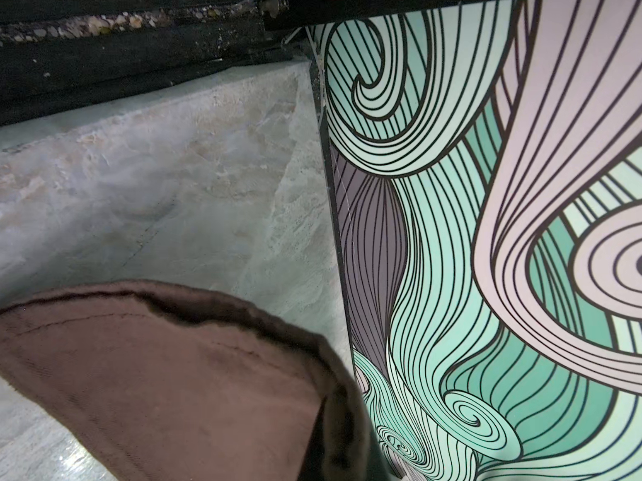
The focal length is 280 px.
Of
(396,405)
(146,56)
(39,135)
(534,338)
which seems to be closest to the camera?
(39,135)

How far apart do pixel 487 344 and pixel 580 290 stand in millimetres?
114

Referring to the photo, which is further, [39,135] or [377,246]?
[377,246]

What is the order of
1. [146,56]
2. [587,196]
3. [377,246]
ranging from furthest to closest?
[377,246]
[146,56]
[587,196]

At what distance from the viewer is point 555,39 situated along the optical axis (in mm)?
142

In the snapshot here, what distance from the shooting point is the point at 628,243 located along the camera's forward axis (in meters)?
0.159

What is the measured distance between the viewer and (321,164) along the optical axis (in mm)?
266

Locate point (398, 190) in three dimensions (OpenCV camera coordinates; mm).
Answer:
(75, -44, 263)

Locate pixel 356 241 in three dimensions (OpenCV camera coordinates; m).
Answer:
(0.045, 0.001, 0.341)

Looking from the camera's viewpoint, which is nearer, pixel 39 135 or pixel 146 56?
pixel 39 135

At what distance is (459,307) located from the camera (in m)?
0.283

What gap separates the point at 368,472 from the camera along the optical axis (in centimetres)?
6.0

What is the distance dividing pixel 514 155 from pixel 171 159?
0.722ft

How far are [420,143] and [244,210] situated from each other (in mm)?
150

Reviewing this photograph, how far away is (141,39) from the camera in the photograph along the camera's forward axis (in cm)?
18.6

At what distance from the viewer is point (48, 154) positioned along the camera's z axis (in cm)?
14.0

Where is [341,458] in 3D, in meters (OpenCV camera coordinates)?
(0.005, 0.049, 0.065)

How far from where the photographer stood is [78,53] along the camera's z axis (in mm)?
169

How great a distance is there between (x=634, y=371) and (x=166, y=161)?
1.164 ft

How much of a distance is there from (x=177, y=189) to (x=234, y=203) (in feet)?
0.134

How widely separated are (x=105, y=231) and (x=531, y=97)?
257 millimetres

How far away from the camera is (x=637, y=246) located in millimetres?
156

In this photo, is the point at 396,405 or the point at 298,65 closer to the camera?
the point at 298,65
